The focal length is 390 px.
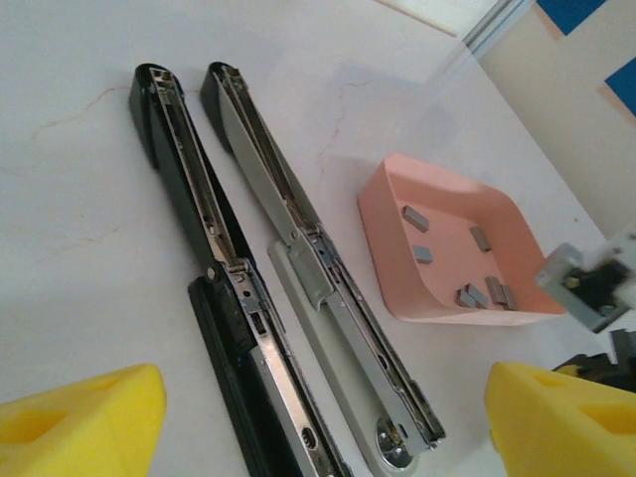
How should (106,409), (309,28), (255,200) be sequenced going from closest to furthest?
(106,409), (255,200), (309,28)

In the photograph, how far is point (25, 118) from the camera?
8.05 inches

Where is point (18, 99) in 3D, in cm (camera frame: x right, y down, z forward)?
(-16.2, -7.4, 20.8)

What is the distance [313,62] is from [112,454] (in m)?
0.40

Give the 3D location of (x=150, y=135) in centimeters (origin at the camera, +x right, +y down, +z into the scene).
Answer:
(-9.9, -6.0, 22.9)

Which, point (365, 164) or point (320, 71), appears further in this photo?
point (320, 71)

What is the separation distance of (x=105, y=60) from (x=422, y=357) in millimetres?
293

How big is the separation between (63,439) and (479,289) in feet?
1.12

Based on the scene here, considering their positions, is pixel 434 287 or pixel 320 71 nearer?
pixel 434 287

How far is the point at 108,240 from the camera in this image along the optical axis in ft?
0.64

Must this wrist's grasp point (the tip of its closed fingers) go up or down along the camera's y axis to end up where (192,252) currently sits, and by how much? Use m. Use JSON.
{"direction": "up", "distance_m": 0.026}

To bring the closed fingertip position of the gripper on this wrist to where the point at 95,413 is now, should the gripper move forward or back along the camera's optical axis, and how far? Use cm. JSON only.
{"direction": "back", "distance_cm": 2.5}

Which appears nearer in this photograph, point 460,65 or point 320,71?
point 320,71

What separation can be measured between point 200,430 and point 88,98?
0.20 meters

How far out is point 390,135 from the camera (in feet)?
1.35

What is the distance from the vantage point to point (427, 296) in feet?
0.80

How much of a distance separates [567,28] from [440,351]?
0.72 m

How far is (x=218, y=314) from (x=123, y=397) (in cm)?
11.5

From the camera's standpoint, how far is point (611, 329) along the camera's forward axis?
1.497 ft

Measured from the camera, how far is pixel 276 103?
332mm

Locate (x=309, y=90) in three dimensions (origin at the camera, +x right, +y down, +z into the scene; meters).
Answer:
(-0.009, -0.140, 0.371)

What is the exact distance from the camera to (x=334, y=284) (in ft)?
0.73

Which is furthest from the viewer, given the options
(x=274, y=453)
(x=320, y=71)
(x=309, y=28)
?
(x=309, y=28)

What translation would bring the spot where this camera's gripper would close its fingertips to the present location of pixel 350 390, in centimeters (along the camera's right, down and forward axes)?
(1.6, 5.1, 12.6)

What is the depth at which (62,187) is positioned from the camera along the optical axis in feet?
0.65

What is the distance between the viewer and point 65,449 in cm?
6.0

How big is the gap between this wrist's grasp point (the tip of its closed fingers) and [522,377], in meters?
0.04
